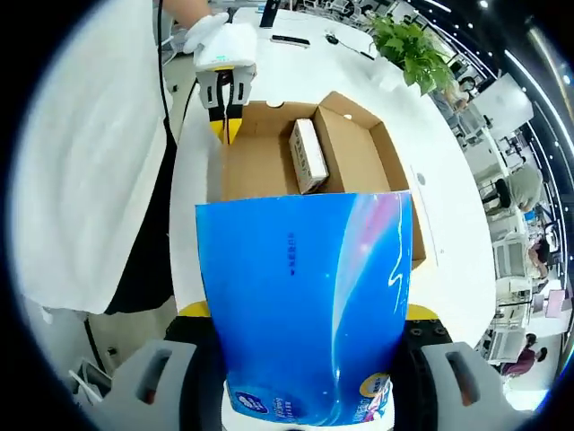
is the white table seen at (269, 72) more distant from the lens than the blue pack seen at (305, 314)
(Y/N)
Y
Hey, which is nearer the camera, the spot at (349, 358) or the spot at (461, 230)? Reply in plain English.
Checking the spot at (349, 358) against the spot at (461, 230), the one with less depth is the spot at (349, 358).
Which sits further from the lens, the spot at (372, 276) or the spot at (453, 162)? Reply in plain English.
Between the spot at (453, 162) and the spot at (372, 276), the object deeper in the scene is the spot at (453, 162).
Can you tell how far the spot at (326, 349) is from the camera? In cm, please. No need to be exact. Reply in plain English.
In camera coordinates, the spot at (326, 349) has a depth of 6 cm.
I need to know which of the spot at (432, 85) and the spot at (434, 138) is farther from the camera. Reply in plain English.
Measured from the camera, the farther of the spot at (432, 85) and the spot at (434, 138) is the spot at (434, 138).
